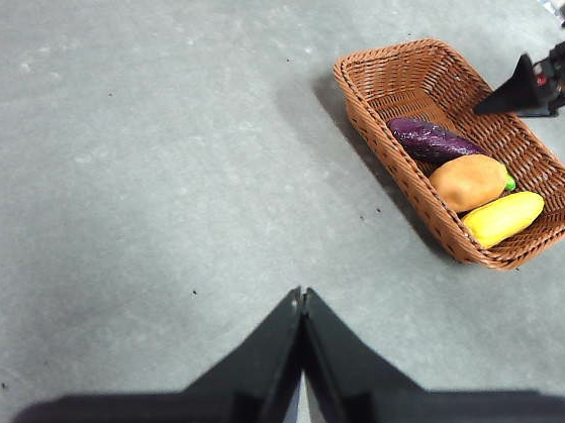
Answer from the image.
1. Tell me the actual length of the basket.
Roughly 0.29m.
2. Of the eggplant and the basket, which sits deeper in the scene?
The basket.
